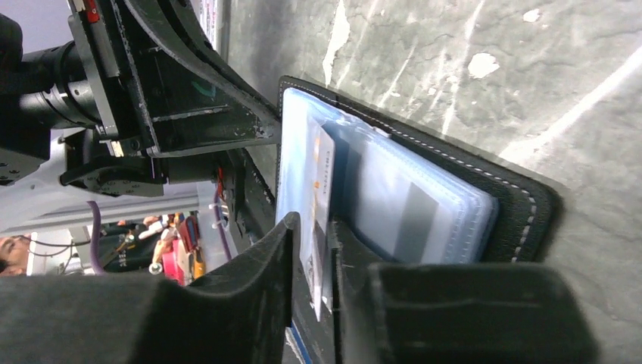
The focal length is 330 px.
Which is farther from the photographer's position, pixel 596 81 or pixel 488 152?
pixel 488 152

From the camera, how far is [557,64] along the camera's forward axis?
0.234 feet

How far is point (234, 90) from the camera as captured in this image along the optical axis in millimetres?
193

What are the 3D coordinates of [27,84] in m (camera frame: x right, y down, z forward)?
(-0.198, -0.063, 0.215)

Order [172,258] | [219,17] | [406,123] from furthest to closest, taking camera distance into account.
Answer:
[172,258], [219,17], [406,123]

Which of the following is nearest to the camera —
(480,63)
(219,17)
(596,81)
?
(596,81)

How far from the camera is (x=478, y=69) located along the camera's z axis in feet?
0.291

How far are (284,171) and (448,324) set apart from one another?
0.557 feet

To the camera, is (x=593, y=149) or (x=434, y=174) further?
(x=434, y=174)

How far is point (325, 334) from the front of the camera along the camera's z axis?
0.194 meters

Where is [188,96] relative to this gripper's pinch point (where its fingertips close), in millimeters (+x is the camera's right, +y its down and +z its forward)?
(-80, -70, 52)

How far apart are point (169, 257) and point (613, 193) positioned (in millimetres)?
1510

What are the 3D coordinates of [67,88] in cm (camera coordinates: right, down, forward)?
(-16.7, -5.9, 20.8)

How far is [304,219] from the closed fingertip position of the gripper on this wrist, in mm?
25

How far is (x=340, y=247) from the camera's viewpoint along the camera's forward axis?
0.332 feet

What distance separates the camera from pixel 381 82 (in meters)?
0.126

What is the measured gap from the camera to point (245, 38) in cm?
28.6

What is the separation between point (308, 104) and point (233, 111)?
0.206 ft

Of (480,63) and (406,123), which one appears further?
(406,123)

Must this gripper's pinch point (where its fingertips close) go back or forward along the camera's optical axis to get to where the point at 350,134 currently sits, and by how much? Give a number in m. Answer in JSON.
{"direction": "back", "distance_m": 0.019}

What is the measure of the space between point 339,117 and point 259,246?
66 mm

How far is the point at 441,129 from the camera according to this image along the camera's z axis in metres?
0.102

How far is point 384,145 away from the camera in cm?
11.3

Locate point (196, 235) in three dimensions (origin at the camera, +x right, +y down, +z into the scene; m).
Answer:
(-0.316, 0.133, 0.791)

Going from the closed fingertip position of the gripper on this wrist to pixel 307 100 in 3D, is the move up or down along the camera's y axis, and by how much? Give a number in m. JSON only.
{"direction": "up", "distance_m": 0.058}

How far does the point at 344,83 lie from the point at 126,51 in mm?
131

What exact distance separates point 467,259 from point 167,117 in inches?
7.27
